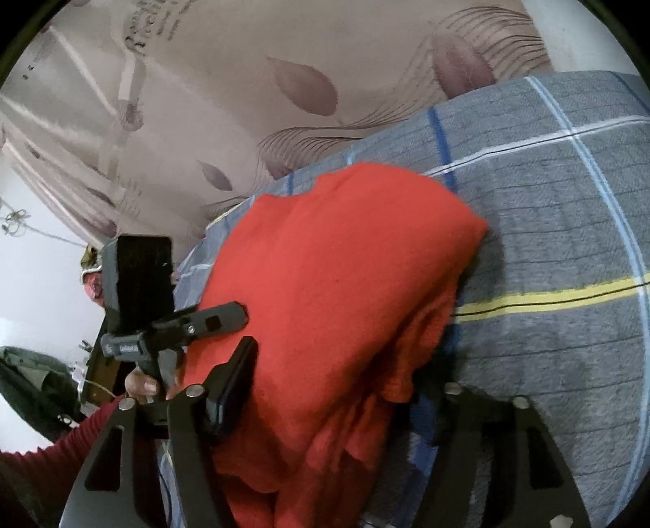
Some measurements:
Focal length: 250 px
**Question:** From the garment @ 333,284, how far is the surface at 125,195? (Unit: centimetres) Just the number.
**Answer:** 68.8

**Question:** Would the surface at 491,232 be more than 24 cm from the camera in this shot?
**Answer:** Nope.

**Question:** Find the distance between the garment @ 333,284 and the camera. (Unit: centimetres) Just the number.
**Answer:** 9.7

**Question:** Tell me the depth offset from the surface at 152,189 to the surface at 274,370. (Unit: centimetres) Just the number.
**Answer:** -36.4

